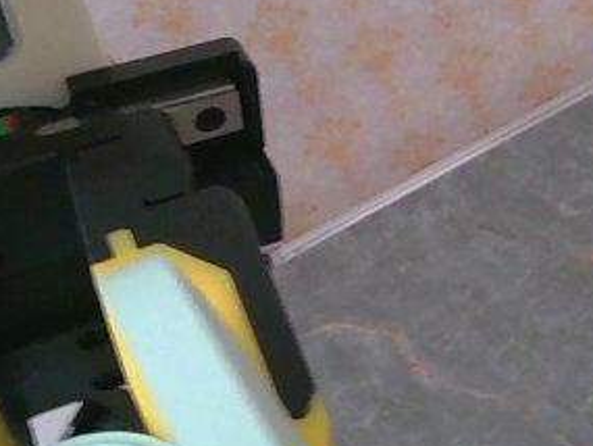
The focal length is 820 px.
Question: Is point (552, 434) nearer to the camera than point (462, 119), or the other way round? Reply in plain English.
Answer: Of point (462, 119) and point (552, 434), the shallower in depth is point (552, 434).

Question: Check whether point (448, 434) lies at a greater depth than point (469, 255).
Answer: no

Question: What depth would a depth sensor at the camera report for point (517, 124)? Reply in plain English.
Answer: Looking through the camera, point (517, 124) is about 73.2 centimeters away.

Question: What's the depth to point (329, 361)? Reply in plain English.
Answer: Point (329, 361) lies at roughly 61.4 centimeters from the camera.

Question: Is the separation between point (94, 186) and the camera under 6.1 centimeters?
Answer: no

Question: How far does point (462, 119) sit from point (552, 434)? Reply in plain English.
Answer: A string stretched from point (552, 434) to point (462, 119) would measure 38.6 centimeters.

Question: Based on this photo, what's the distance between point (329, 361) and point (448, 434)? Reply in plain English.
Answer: distance from point (329, 361) to point (448, 434) is roughly 12.3 centimeters

